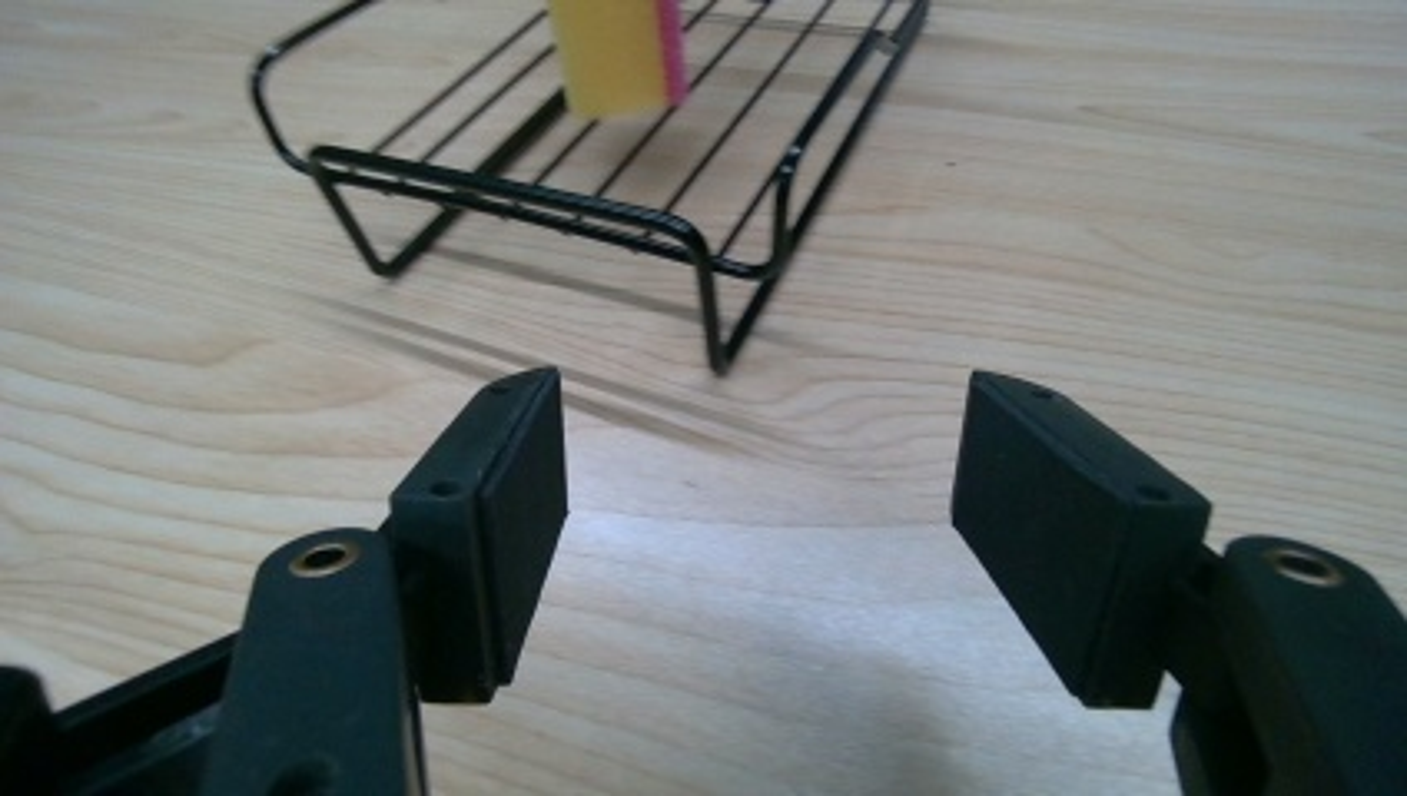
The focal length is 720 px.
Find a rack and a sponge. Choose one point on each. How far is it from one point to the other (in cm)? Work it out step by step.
Rack: at (758, 41), depth ≈ 28.0 cm
Sponge: at (608, 58), depth ≈ 17.1 cm
Difference in the image plane ≈ 7.4 cm
Depth difference = 28.0 - 17.1 = 10.9 cm
Distance = √(difference in the image plane² + depth difference²) = √(7.4² + 10.9²) = 13.2 cm
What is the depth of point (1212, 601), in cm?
6.7
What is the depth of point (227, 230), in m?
0.236
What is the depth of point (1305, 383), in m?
0.158
